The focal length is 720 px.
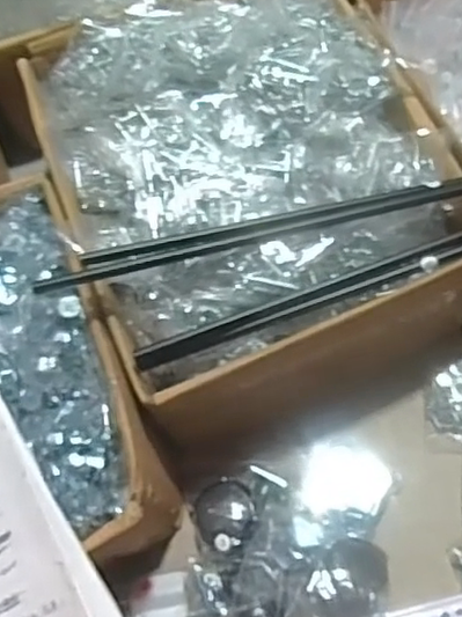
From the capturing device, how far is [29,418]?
17.68 inches

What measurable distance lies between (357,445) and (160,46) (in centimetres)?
33.0

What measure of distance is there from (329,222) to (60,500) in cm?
23.5

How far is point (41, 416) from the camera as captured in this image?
453 millimetres

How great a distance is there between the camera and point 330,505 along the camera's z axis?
0.513 m

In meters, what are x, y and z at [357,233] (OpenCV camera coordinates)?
(0.085, -0.051, 0.477)

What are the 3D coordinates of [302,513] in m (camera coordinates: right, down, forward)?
(0.051, 0.145, 0.514)

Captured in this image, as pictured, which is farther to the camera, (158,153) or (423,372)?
(423,372)

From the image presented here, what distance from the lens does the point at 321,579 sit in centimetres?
46.4

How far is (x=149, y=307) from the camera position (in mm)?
470

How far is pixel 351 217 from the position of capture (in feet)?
1.545

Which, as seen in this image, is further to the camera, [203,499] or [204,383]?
[203,499]

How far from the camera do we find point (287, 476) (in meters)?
0.522

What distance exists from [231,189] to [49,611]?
0.270 m

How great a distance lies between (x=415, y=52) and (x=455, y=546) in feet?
1.258

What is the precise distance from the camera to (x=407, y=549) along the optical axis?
0.500 meters

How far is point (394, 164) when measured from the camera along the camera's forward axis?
495 millimetres

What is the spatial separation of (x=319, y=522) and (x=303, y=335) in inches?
5.56

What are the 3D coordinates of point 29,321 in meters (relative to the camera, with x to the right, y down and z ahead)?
(-0.125, 0.008, 0.465)

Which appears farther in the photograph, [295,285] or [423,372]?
[423,372]

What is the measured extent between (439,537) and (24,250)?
1.140 feet

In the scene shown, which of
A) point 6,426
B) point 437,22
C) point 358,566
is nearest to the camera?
point 6,426

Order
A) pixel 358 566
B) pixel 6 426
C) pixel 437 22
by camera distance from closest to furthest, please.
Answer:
pixel 6 426 < pixel 358 566 < pixel 437 22
